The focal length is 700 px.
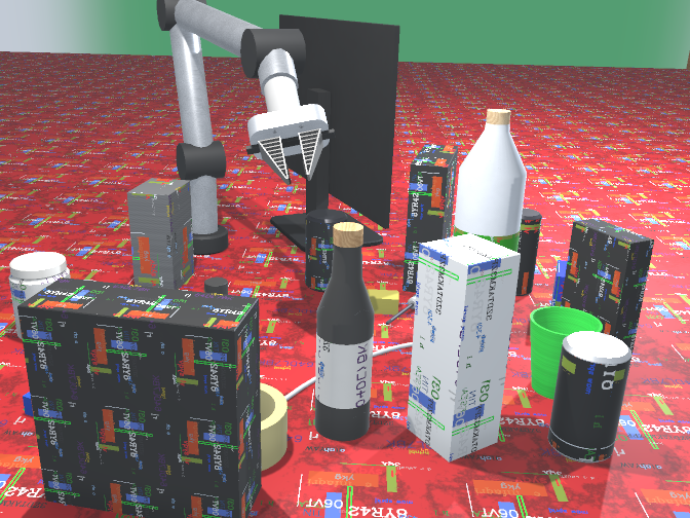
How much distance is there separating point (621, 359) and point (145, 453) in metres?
0.456

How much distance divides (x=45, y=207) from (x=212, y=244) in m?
0.496

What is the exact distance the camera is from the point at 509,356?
94.3 cm

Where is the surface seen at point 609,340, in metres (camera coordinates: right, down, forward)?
(0.269, 0.083, 0.723)

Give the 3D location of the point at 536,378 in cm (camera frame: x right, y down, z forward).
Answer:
(23.0, 14.4, 85.1)

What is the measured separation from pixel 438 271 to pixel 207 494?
0.295 metres

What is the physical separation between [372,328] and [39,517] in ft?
1.174

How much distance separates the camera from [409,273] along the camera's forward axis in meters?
1.127

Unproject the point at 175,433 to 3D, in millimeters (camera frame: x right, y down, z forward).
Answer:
(-144, 147, 590)

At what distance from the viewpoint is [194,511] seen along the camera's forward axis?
24.23 inches

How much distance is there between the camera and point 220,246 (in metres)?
1.274

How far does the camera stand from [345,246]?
0.689 metres

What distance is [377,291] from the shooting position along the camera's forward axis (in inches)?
42.18

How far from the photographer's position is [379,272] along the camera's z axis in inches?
47.71

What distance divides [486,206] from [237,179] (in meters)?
1.002

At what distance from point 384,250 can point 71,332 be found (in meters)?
0.809

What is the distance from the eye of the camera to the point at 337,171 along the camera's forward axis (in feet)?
4.290

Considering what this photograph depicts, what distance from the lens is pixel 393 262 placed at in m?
1.261
